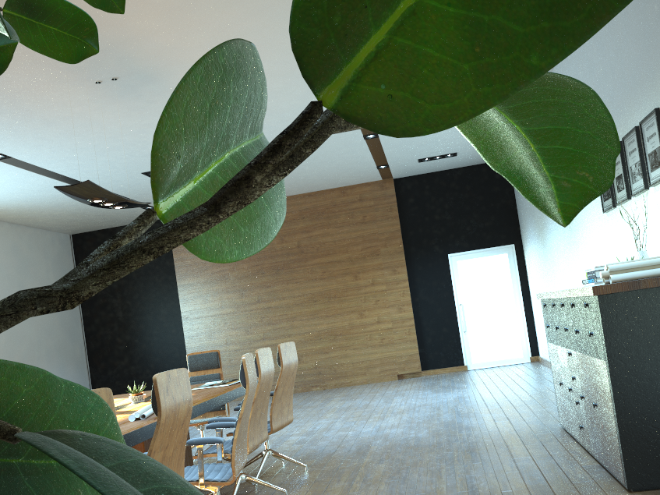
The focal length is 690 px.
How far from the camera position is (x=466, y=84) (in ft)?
1.05

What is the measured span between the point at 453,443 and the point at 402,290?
263 inches

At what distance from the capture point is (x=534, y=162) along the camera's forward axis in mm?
565

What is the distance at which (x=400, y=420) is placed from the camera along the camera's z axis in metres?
7.85

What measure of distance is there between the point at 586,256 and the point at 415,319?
546 centimetres

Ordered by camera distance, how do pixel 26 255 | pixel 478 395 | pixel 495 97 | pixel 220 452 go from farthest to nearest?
1. pixel 26 255
2. pixel 478 395
3. pixel 220 452
4. pixel 495 97

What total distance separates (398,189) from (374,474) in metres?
8.21

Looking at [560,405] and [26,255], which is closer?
[560,405]

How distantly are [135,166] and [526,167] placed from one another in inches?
370

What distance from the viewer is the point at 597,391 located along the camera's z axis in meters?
4.43

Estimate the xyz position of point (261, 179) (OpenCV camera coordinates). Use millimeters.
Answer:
(-34, -34, 351)

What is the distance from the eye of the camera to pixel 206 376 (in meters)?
7.52

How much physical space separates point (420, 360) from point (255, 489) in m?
7.62

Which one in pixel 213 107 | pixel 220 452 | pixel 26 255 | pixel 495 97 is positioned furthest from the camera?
pixel 26 255

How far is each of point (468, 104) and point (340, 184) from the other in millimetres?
12527

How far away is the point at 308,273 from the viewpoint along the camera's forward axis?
42.7 ft

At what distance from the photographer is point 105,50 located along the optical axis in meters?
5.81

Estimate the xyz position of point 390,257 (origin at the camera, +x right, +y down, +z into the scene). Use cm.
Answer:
(111, 19, 1280)

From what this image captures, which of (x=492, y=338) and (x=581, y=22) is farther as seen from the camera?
(x=492, y=338)

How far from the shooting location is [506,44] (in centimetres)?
31

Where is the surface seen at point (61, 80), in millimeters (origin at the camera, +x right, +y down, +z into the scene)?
(-2391, -1481, 6291)

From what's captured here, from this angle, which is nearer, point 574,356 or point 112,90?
point 574,356

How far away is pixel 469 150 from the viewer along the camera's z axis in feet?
38.0
